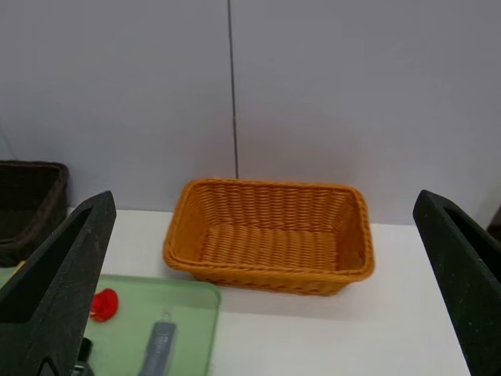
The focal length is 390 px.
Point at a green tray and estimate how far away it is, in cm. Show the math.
Location: (152, 297)
Edges: (92, 349), (209, 358)
Span in the image = sqrt((209 - 92)**2 + (358 - 349)**2) = 117 px
True span ~ 16.2 cm
Distance from the camera = focal length * true span / span in the image = 390 * 16.2 / 117 = 54.0 cm
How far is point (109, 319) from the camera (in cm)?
57.0
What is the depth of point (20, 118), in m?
0.632
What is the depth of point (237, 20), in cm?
48.6
